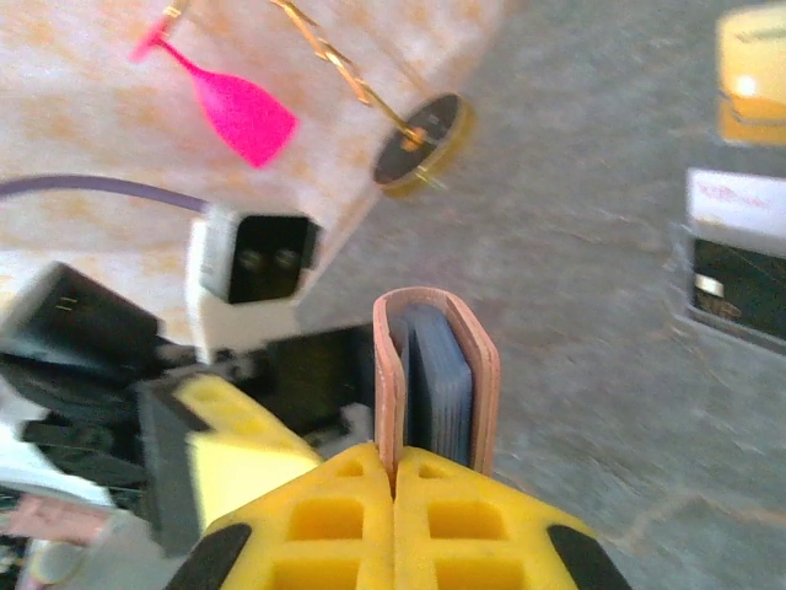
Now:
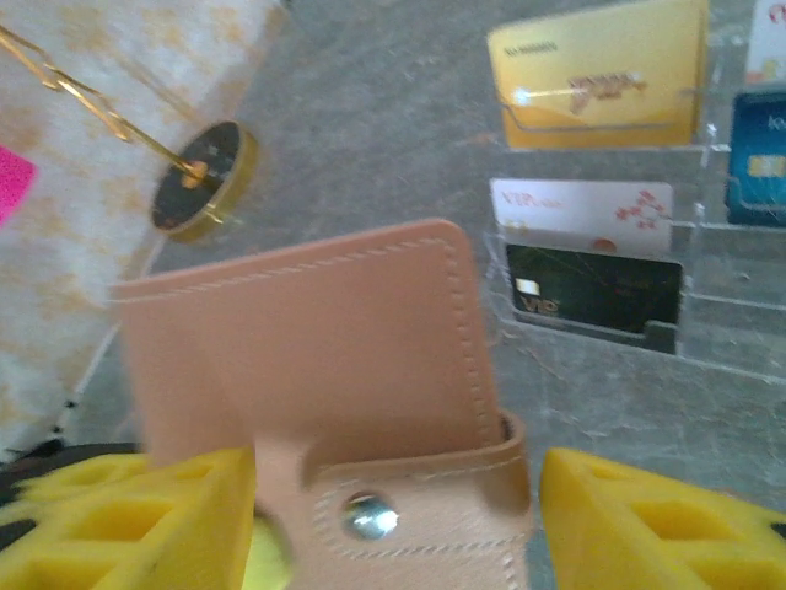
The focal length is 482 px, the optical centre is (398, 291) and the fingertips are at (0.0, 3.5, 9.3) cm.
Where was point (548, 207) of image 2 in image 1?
[749, 204]
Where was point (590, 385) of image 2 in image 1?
[755, 398]
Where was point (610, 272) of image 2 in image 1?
out of view
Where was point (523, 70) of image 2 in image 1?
[754, 57]
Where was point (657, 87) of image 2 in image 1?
out of view
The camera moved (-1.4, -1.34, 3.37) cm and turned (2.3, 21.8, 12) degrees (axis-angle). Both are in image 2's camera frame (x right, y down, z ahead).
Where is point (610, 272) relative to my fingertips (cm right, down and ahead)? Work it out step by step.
Same point in image 1: out of view, so can't triangulate
Depth by eye ≈ 22.7 cm
Right of the camera = (x - centre x) × depth / focal length = (610 - 398) × 22.7 / 482 = 10.0 cm
Down from the camera = (y - centre y) × depth / focal length = (272 - 291) × 22.7 / 482 = -0.9 cm
From the fingertips = (right, down, depth) - fingertips = (10.0, -0.9, 22.7) - (0.0, 3.5, 9.3) = (10.0, -4.4, 13.4) cm
Between the fingers? no
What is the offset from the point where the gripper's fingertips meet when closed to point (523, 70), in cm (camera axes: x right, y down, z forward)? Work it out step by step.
Same point in image 1: (754, 57)
Lens distortion: small
Corrected for the turn = (754, 57) rotated by (-2.3, -21.8, -12) degrees = (480, 74)
Disparity in x = 480 - 523 = -43 px
Pixels from centre = 480 - 398 = 82 px
Depth = (focal length × move right - pixels from centre × move ahead) / disparity = (482 × (-1.4) - 82 × 3.37) / (-43) = (-674.8 - 276.34) / (-43) = -951.14 / (-43) = 22.1 cm
Right of the camera = (x - centre x) × depth / focal length = (523 - 398) × 22.1 / 482 = 5.7 cm
Down from the camera = (y - centre y) × depth / focal length = (70 - 291) × 22.1 / 482 = -10.1 cm
From the fingertips = (right, down, depth) - fingertips = (5.7, -10.1, 22.1) - (0.0, 3.5, 9.3) = (5.7, -13.6, 12.8) cm
Between the fingers? no
